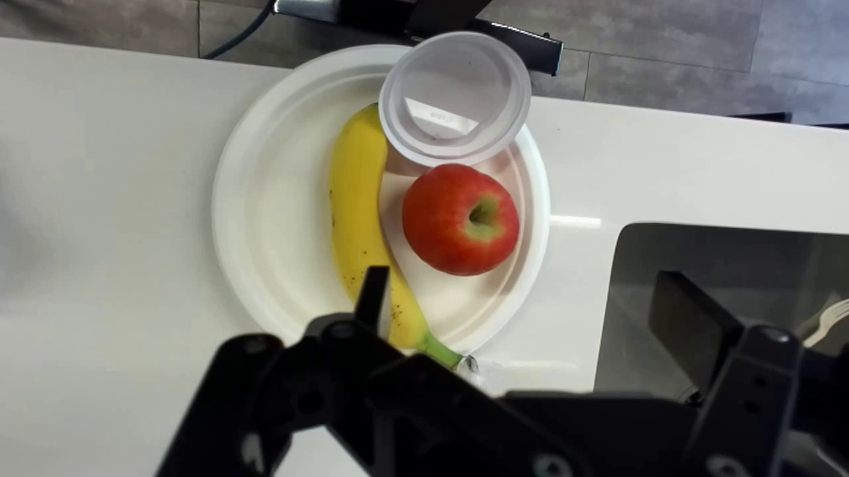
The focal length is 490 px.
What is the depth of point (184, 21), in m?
1.035
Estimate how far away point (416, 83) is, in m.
0.297
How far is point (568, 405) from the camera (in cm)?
9.4
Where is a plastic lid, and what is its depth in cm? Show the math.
Location: (455, 93)
Opposite edges: (379, 102), (530, 94)
Size in pixels = sqrt((530 - 379)^2 + (102 - 94)^2) = 151 px
Actual size: about 9.0 cm
Depth = focal length * actual size / size in pixels = 490 * 9.0 / 151 = 29.2 cm
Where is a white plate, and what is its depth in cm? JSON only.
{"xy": [269, 193], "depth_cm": 32.5}
